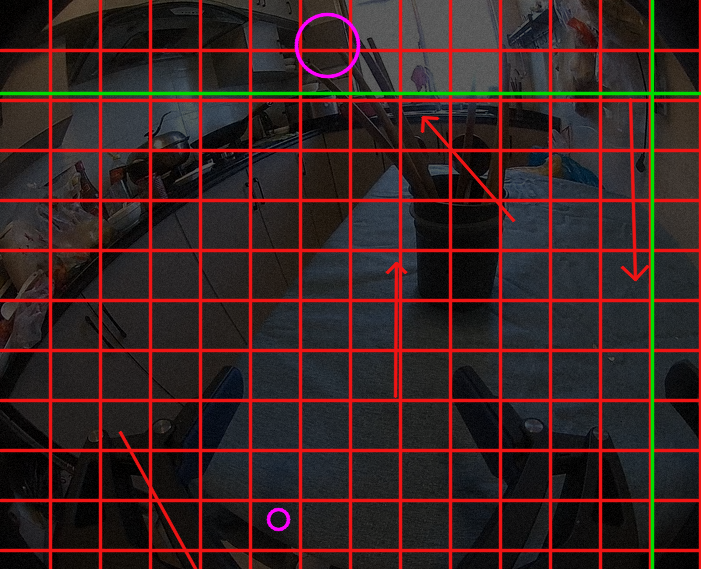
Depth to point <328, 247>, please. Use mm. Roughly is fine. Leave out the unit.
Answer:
341
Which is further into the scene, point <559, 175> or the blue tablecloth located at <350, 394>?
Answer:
point <559, 175>
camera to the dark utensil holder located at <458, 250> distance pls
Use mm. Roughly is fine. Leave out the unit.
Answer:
185
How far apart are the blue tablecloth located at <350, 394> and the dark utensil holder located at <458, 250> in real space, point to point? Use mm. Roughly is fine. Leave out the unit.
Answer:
130
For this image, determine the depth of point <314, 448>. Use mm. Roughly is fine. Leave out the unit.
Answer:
154
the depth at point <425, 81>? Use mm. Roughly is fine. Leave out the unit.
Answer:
1286
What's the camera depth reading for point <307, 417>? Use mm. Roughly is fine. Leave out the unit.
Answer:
172
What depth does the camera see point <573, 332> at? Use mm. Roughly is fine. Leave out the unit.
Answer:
175
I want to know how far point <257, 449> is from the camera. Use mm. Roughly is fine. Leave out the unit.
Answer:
156
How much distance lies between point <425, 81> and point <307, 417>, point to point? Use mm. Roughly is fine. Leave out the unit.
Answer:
1903
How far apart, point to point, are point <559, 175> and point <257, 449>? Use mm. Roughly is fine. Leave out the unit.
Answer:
1110
